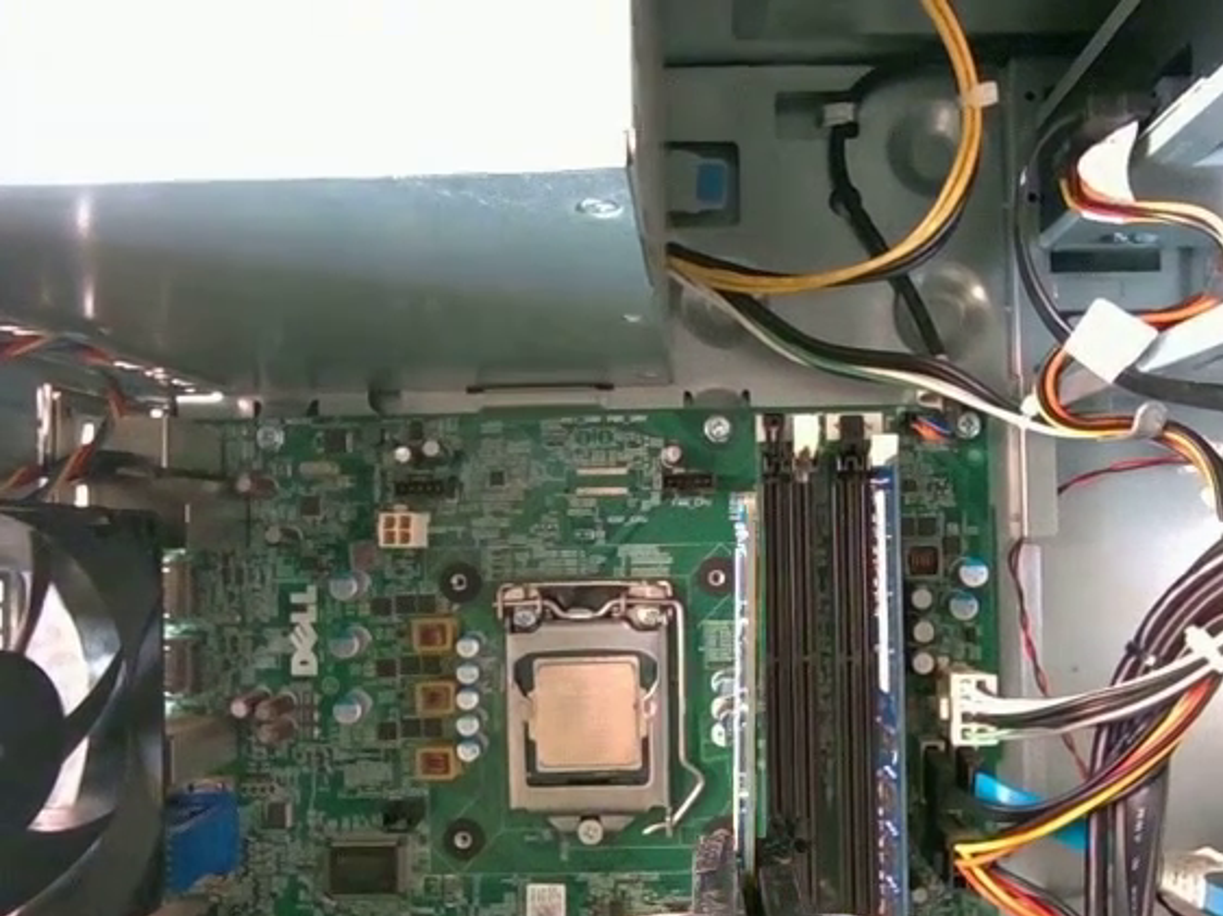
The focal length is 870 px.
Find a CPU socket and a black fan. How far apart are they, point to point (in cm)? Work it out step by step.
CPU socket: pixel (593, 679), depth ≈ 24.8 cm
Black fan: pixel (79, 571), depth ≈ 18.6 cm
Difference across the image ≈ 11.1 cm
Depth difference = 24.8 - 18.6 = 6.2 cm
Total distance = √(difference across the image² + depth difference²) = √(11.1² + 6.2²) = 12.7 cm
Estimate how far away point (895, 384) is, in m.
0.25
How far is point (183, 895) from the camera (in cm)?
24.7
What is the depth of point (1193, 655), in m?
0.20
